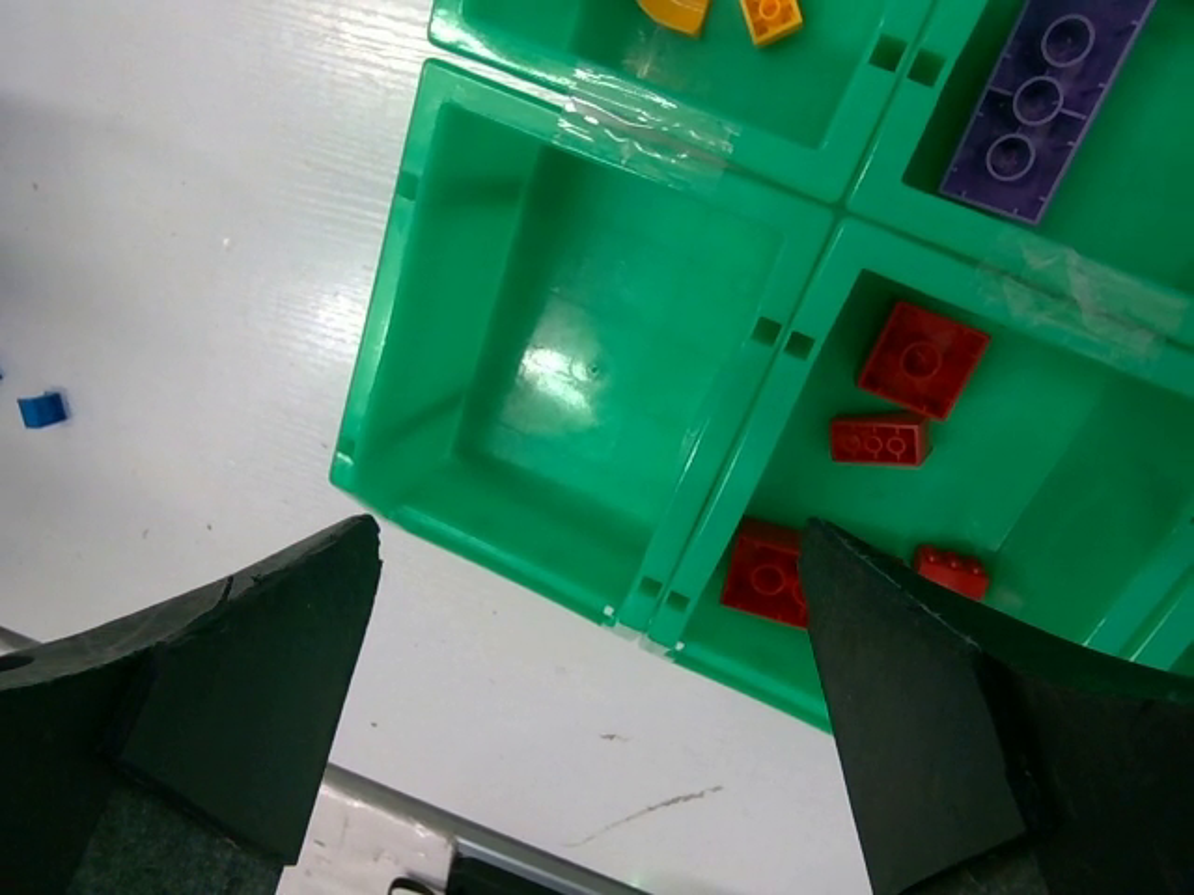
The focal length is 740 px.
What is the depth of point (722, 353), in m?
0.281
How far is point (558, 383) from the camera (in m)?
0.303
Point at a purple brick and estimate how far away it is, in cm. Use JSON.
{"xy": [1068, 47], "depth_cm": 20.5}
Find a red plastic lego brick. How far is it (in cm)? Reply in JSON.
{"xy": [922, 362], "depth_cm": 24.3}
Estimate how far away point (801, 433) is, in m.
0.280
